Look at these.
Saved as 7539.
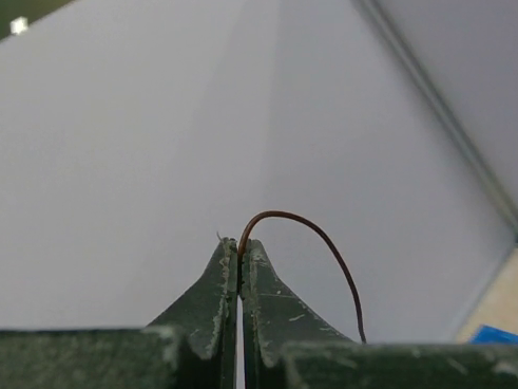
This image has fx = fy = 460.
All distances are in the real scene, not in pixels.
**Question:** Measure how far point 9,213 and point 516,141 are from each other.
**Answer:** approximately 96.6 cm

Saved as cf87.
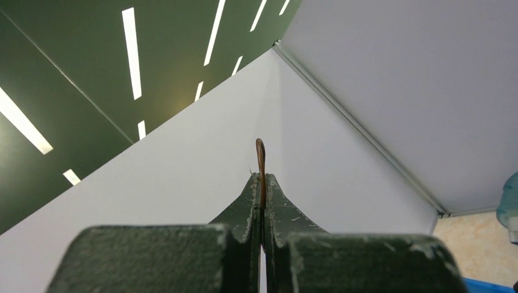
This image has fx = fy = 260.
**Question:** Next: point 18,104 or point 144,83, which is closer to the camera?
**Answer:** point 18,104

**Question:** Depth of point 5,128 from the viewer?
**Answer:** approximately 205.9 cm

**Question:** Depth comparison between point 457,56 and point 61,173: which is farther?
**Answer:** point 61,173

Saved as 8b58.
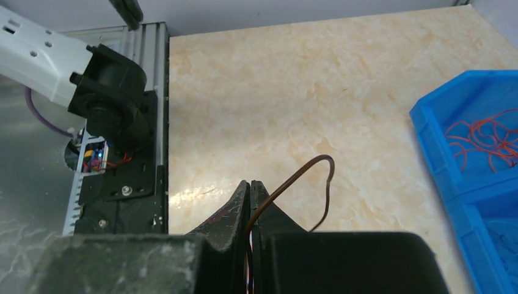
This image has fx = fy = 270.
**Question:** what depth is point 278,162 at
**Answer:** approximately 40.3 cm

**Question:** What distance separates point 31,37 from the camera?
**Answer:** approximately 26.3 cm

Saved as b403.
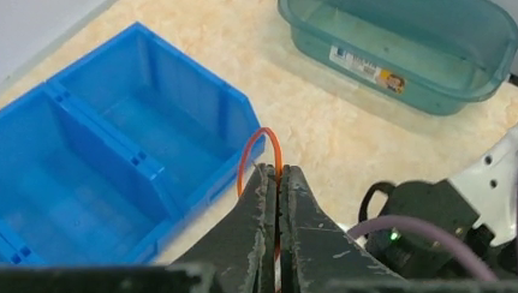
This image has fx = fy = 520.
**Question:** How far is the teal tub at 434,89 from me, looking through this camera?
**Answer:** approximately 73.3 cm

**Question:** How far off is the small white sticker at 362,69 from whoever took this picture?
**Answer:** approximately 79.0 cm

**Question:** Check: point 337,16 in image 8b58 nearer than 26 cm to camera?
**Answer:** no

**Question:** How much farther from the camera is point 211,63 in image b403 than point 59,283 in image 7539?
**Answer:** 16.0 cm

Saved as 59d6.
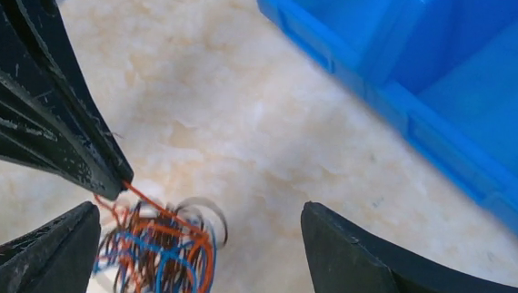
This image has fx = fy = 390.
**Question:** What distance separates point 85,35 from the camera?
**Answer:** approximately 49.2 cm

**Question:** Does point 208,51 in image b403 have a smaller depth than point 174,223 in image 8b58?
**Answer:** no

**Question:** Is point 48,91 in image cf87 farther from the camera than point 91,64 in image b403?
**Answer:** yes

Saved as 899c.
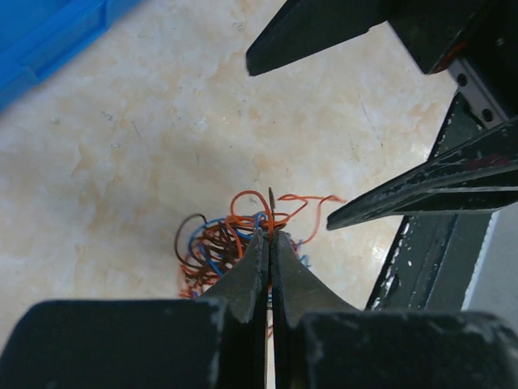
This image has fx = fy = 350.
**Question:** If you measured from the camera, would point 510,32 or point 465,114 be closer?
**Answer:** point 510,32

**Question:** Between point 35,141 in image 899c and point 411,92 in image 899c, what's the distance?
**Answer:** approximately 39.6 cm

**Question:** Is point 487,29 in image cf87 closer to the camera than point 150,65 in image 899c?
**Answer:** no

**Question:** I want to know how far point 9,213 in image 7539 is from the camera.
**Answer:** approximately 66.1 cm

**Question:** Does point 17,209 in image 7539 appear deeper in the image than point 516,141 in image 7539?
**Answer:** no

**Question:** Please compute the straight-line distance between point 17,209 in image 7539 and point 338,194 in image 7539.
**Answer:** approximately 56.9 cm

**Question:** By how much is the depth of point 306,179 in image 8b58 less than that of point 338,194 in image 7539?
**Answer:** 51.3 cm

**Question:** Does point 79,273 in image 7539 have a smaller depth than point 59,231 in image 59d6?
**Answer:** no

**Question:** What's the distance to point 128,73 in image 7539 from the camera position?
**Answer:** approximately 76.1 cm

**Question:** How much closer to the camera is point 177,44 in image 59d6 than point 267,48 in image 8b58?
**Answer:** 9.7 cm

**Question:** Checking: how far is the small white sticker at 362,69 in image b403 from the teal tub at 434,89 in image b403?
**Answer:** approximately 11.5 cm

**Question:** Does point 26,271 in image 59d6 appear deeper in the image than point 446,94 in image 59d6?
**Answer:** no

